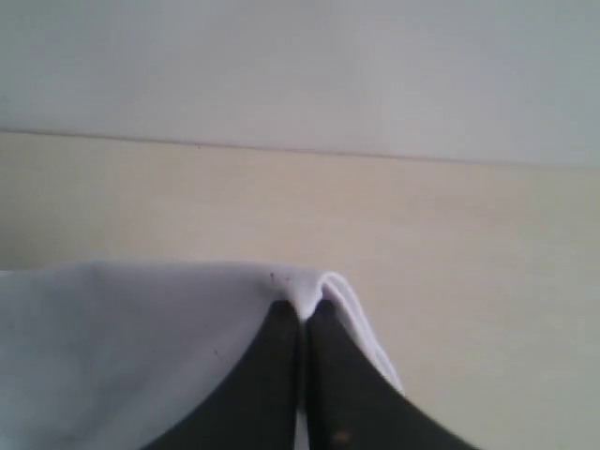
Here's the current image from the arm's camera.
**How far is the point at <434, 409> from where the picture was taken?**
25.6 centimeters

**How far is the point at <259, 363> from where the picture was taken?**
8.5 centimeters

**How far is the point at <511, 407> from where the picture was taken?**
24.8 centimeters

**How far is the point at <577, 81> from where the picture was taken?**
22.9 centimeters

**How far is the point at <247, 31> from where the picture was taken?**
24.6 centimeters

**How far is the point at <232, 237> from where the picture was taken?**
33.3 centimeters

